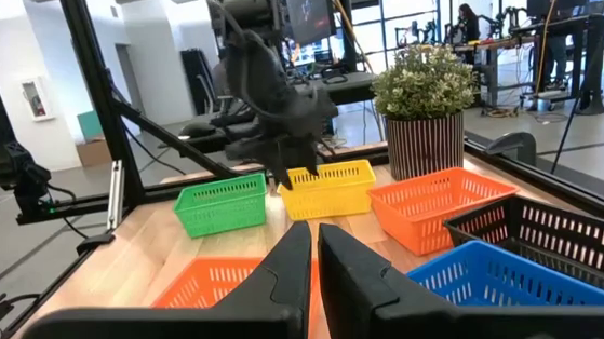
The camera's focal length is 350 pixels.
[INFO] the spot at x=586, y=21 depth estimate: 322.1 cm
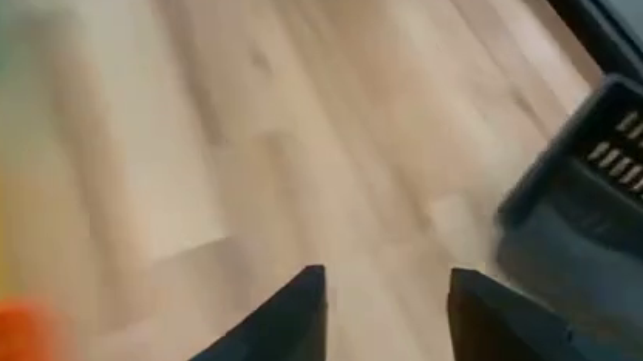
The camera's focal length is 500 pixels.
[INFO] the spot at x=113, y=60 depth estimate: 29.7 cm
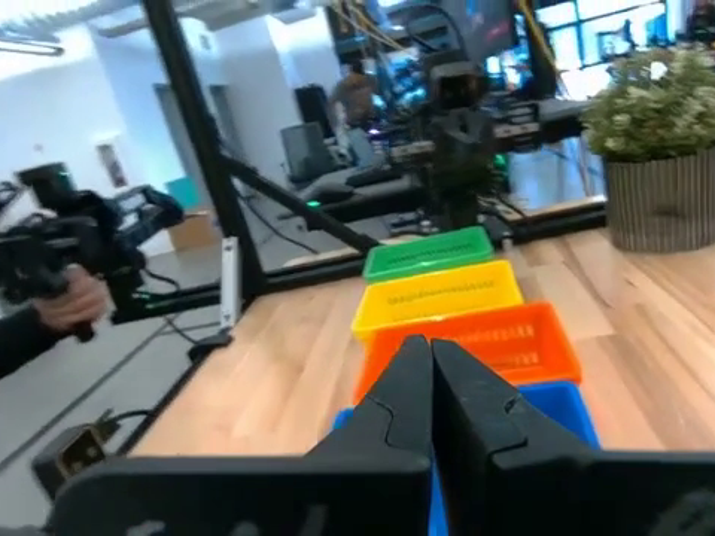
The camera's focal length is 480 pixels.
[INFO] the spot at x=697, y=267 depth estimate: 49.9 cm
